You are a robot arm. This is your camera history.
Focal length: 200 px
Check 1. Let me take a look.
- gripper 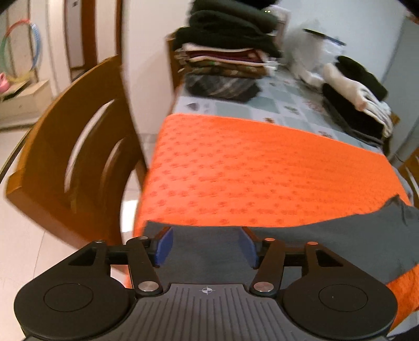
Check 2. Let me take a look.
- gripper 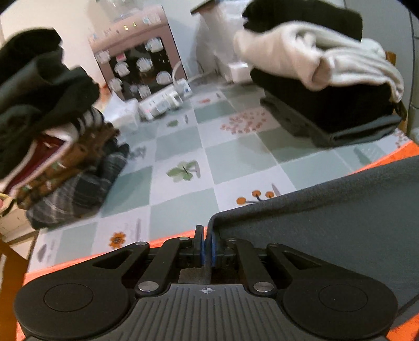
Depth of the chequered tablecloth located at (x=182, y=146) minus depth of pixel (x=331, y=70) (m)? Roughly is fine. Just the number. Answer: 0.22
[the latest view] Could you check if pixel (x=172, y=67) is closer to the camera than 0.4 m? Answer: No
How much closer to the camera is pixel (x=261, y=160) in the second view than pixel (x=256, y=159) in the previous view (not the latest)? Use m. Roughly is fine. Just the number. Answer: 0.08
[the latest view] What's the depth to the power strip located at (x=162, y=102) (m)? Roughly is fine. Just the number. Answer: 0.51
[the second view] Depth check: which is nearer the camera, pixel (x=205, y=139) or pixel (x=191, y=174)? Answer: pixel (x=191, y=174)
